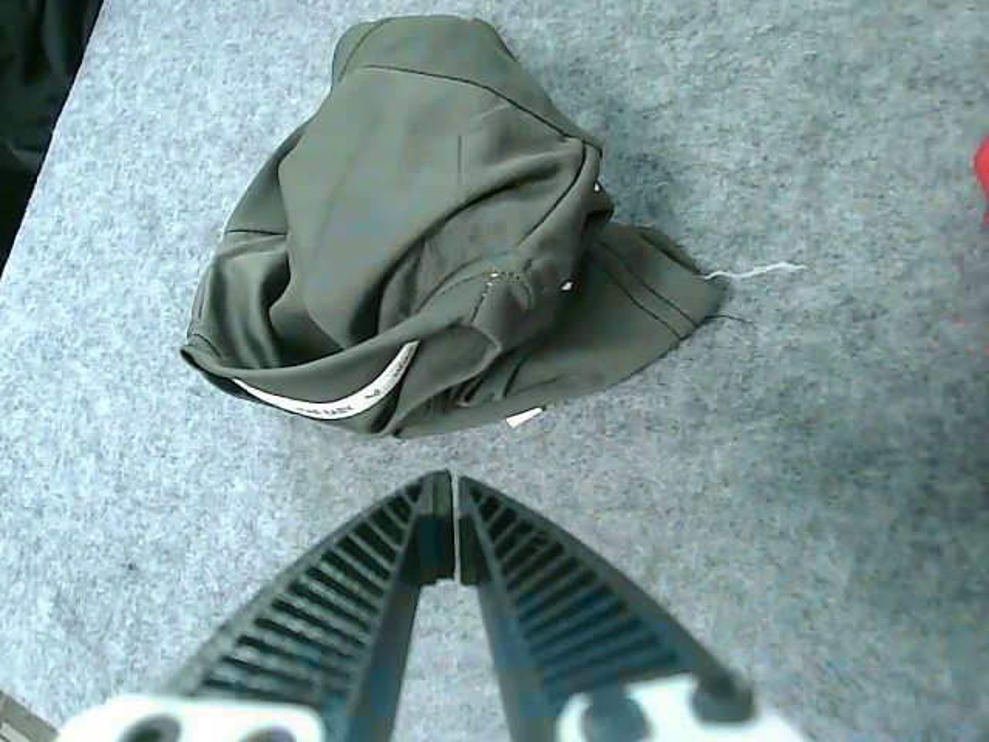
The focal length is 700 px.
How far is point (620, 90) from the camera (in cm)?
26.5
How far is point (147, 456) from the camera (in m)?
0.32
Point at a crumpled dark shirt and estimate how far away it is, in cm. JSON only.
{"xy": [419, 232], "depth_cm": 19.4}
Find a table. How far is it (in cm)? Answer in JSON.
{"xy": [835, 466], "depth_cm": 21.2}
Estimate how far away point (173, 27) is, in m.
0.38
